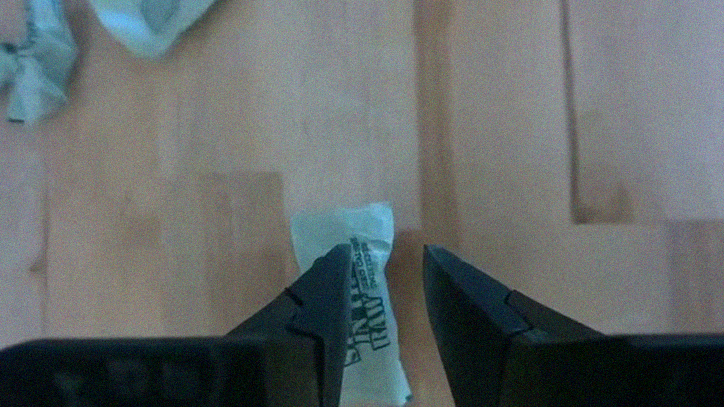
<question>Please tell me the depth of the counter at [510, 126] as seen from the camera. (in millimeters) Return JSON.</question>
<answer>{"answer_mm": 109}</answer>
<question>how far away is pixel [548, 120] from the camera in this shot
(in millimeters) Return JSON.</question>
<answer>{"answer_mm": 108}</answer>
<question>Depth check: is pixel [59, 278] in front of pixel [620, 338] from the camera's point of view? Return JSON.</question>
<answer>{"answer": false}</answer>
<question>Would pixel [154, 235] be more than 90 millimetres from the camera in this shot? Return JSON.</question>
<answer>{"answer": true}</answer>
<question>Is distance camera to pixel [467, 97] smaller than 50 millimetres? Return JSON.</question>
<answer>{"answer": false}</answer>
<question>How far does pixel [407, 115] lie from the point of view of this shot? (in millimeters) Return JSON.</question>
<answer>{"answer_mm": 113}</answer>
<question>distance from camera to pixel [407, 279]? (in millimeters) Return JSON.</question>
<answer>{"answer_mm": 111}</answer>
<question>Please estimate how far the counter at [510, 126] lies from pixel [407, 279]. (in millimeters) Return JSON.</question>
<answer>{"answer_mm": 55}</answer>
